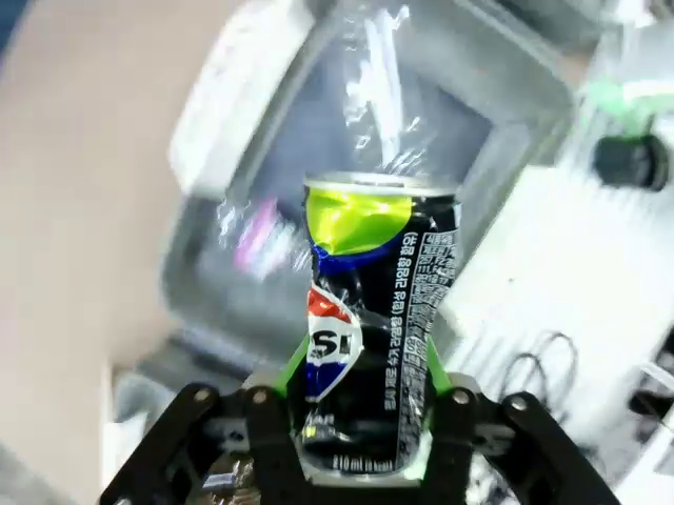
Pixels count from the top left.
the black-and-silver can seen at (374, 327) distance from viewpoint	10.9 centimeters
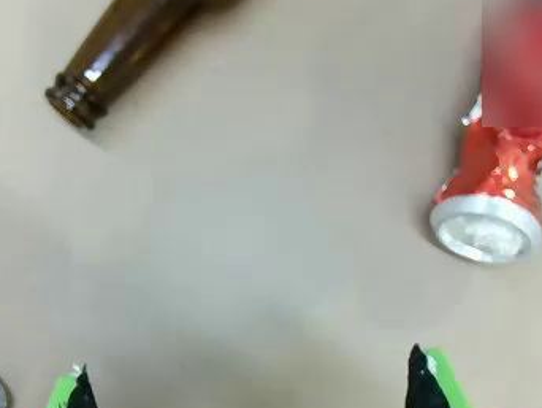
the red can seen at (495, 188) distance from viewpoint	22.9 centimeters
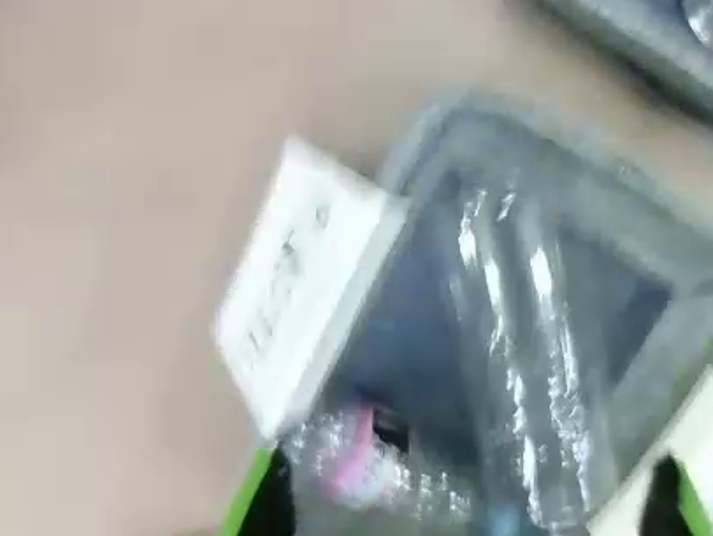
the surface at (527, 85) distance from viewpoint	35.5 centimeters
